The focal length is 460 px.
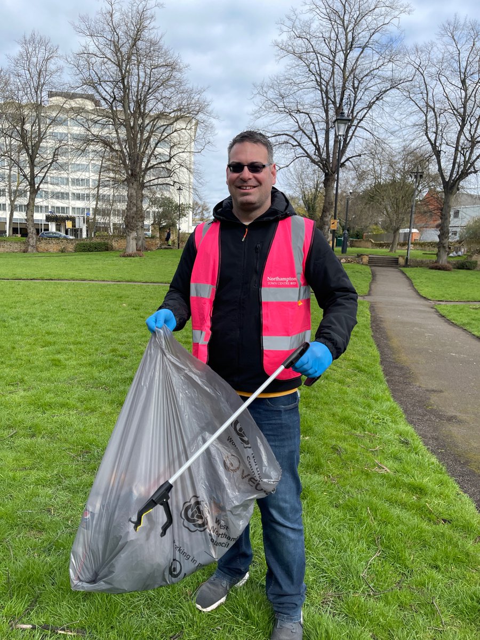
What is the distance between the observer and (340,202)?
2285 inches

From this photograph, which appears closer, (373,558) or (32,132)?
(373,558)

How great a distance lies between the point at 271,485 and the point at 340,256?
30.0 meters

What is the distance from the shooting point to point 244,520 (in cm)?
183

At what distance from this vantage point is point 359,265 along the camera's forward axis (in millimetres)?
28094

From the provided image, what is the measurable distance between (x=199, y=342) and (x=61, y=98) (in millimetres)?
38770

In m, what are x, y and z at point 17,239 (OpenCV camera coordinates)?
(-19.65, -7.13, 40.66)

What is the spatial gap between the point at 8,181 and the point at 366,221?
139 ft

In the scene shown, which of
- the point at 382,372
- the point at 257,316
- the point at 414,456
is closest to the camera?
the point at 257,316

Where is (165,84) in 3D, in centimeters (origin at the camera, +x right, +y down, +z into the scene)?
(-423, -1332, 2600)

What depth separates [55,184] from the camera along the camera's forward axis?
39031 mm

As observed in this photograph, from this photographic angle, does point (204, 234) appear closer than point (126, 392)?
Yes

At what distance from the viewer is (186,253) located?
86.1 inches

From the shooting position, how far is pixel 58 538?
2.55m

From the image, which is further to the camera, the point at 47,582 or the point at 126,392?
the point at 126,392

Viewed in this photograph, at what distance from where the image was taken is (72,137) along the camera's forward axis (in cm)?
2948

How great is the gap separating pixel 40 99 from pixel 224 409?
109 ft

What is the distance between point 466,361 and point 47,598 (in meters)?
6.65

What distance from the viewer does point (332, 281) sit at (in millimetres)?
1901

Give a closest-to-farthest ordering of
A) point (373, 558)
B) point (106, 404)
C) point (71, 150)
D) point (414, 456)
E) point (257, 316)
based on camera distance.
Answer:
point (257, 316)
point (373, 558)
point (414, 456)
point (106, 404)
point (71, 150)

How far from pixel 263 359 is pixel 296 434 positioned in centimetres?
37

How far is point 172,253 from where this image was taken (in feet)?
105

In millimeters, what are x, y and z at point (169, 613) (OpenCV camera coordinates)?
(-321, 1340, 2107)
